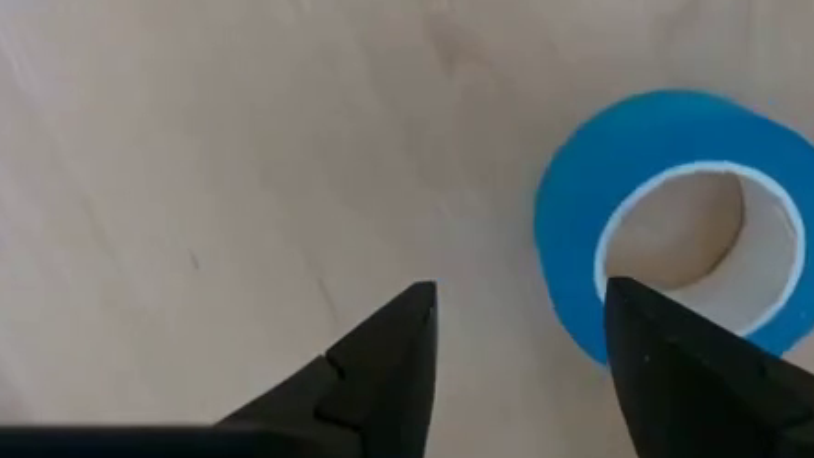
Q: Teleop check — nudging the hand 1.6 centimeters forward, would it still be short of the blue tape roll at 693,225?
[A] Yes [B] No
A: A
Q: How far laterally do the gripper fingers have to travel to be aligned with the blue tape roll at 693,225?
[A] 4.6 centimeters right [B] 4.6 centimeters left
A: A
